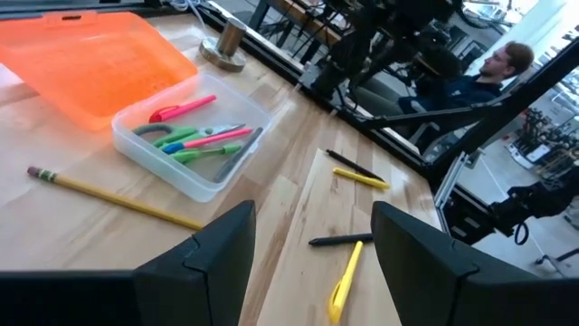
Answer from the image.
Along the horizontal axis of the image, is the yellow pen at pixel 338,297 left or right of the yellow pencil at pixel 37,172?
right
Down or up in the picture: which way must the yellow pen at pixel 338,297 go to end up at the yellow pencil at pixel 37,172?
up
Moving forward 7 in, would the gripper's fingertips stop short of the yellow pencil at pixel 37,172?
no
